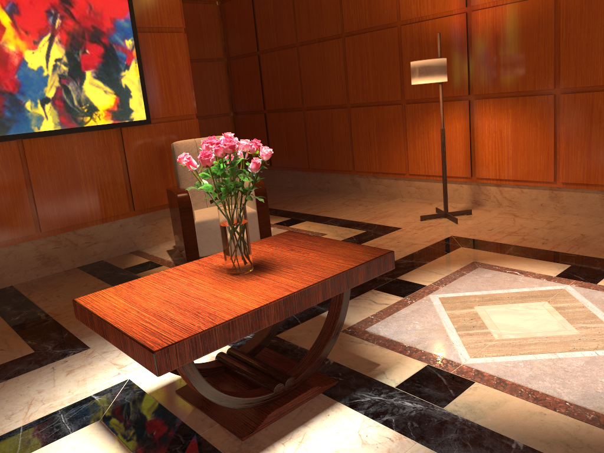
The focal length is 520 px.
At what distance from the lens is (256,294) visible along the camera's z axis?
6.48ft

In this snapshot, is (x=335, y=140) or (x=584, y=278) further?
(x=335, y=140)

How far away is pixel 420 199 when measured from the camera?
18.9 feet

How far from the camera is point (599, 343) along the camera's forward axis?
241 cm

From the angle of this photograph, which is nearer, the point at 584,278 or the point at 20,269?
the point at 584,278

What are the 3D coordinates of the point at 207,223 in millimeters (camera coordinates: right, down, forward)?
(-759, 142, 4191)

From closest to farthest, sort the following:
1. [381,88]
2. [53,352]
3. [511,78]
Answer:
[53,352] → [511,78] → [381,88]

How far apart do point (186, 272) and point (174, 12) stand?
331 centimetres

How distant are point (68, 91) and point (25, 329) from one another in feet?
6.39

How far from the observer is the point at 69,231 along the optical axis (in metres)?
4.39

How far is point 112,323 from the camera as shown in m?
1.83

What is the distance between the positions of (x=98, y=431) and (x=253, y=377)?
656 millimetres

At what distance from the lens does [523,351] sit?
2.40 metres

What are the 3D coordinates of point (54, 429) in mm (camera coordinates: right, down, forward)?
(-1026, 927, 2167)

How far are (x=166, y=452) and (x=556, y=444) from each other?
1391 mm

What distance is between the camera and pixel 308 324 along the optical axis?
9.55 ft

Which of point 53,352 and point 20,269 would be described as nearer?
point 53,352

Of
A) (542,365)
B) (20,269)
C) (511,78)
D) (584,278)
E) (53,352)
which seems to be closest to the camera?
(542,365)

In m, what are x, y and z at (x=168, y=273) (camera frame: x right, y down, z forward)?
(-0.59, 0.30, 2.32)

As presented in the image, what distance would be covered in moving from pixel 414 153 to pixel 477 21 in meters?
1.45

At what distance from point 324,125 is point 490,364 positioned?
458cm

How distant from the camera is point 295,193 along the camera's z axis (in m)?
6.87

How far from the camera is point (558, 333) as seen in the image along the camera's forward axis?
99.9 inches
